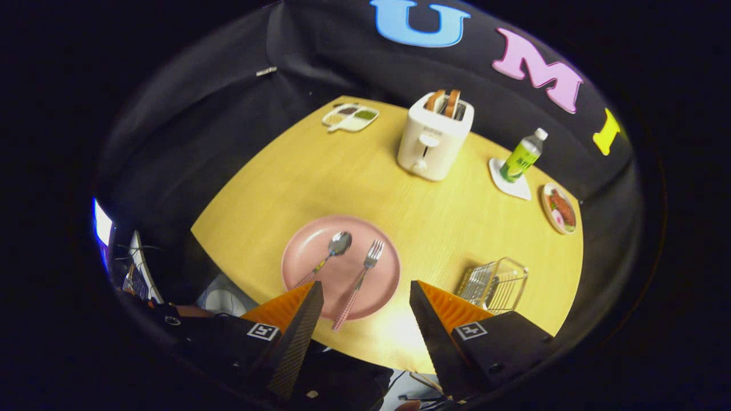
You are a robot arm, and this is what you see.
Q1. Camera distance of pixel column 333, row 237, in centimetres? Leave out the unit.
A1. 33.5

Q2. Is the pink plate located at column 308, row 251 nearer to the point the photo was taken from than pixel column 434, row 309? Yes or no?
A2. No.

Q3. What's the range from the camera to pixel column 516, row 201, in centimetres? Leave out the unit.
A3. 39.8

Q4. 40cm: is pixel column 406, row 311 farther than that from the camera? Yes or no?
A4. No.

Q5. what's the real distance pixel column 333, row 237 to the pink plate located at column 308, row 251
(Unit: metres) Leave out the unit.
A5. 0.055

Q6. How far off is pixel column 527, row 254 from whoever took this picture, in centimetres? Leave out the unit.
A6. 31.6

